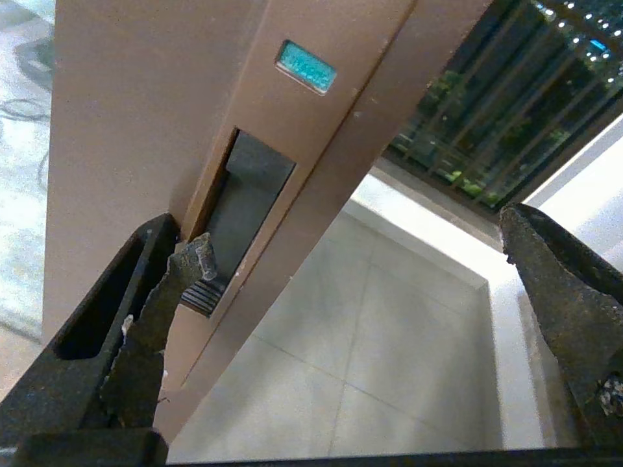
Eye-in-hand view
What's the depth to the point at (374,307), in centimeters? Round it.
156 cm
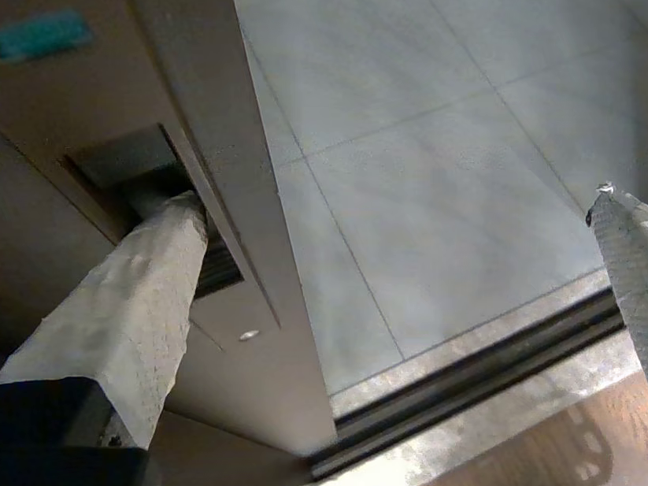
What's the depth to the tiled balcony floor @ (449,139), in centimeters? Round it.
144 cm
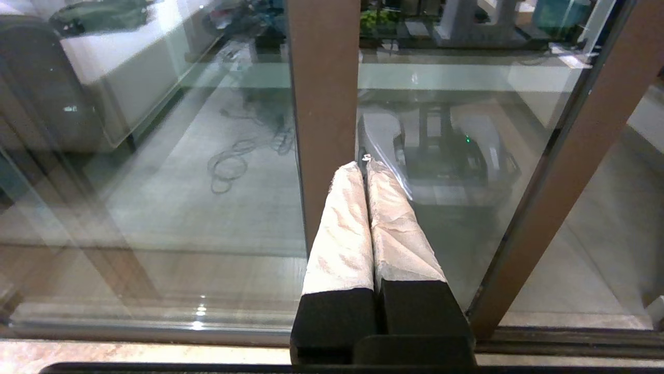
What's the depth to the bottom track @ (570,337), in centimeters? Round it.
98 cm
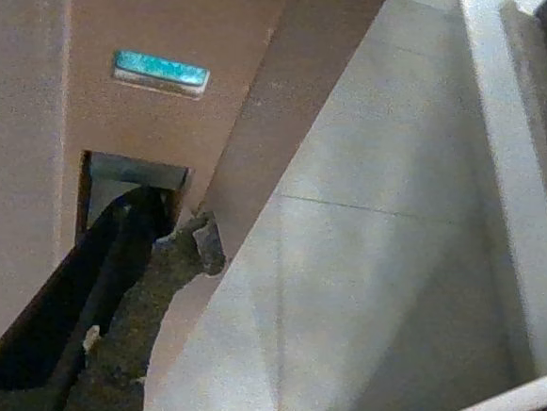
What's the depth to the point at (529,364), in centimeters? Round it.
135 cm
